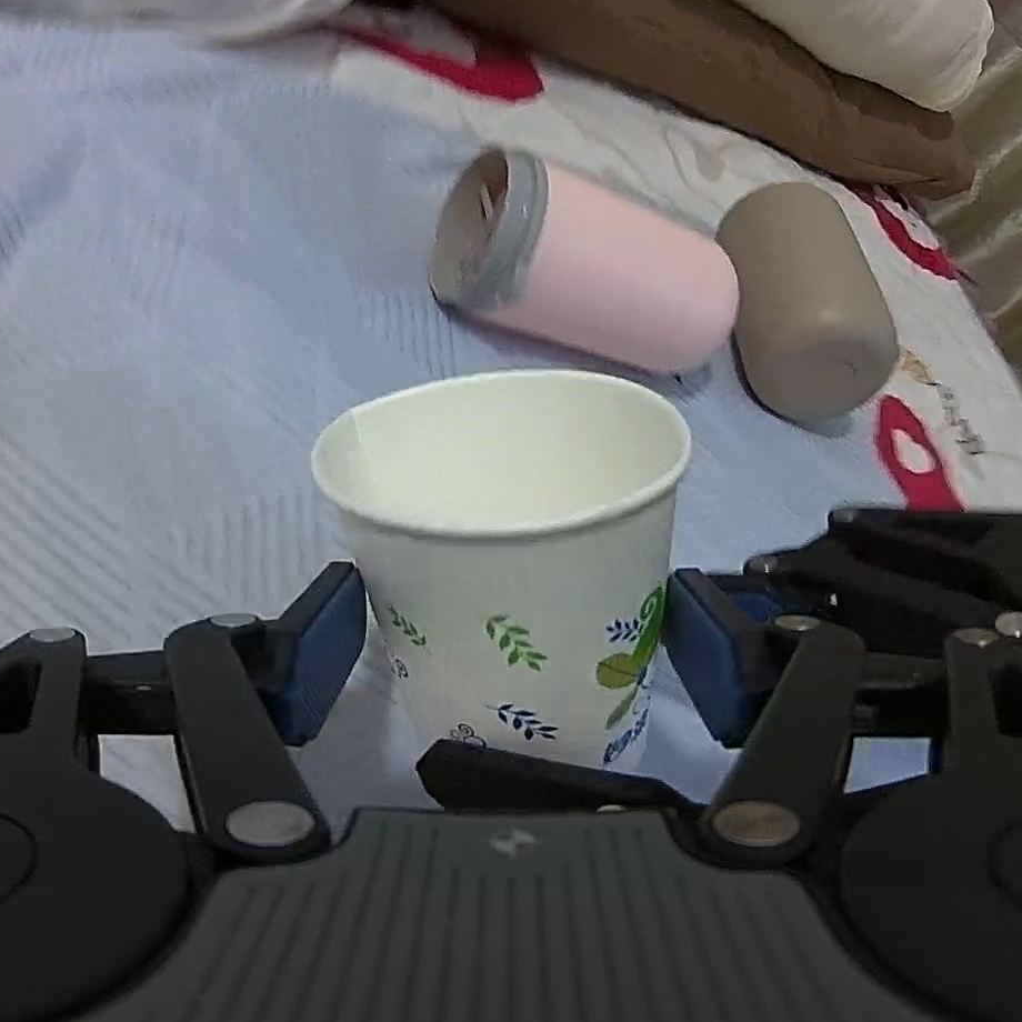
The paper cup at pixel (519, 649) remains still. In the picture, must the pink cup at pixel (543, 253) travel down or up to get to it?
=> down
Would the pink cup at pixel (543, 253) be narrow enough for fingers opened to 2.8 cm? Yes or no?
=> no
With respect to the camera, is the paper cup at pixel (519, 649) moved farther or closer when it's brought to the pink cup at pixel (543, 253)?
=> farther
